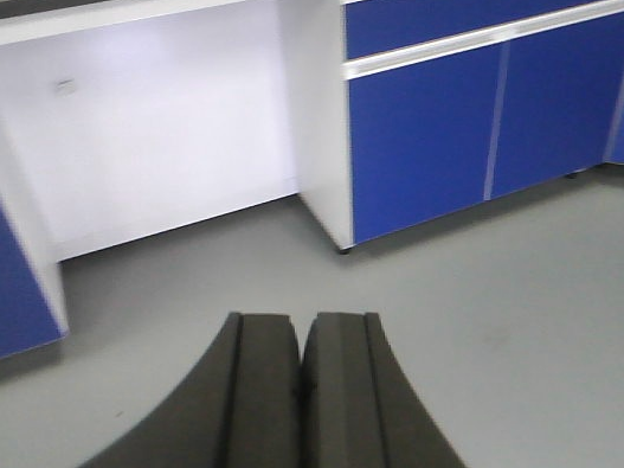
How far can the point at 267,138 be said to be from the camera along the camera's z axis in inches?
58.55

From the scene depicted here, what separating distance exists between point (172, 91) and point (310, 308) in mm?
588

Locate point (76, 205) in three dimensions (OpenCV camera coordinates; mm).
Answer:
(-568, -69, 1412)

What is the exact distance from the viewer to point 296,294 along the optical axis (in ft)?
4.60

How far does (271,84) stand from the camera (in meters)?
1.39

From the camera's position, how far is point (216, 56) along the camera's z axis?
1.30 metres

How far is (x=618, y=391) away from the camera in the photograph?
1160 mm

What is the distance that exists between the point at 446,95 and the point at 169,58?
60.4 centimetres

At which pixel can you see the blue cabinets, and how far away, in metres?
[416,136], 1.248 metres

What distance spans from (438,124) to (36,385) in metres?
1.01

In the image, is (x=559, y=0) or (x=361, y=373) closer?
(x=361, y=373)

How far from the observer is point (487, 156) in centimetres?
137.6

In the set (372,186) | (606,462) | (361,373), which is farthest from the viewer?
(372,186)

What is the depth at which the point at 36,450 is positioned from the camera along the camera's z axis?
3.720 feet

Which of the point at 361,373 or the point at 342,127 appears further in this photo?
the point at 342,127

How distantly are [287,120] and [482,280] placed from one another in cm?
61.4

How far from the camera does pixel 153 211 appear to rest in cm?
149.8

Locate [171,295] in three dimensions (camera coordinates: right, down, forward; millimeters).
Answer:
(-346, 151, 1445)
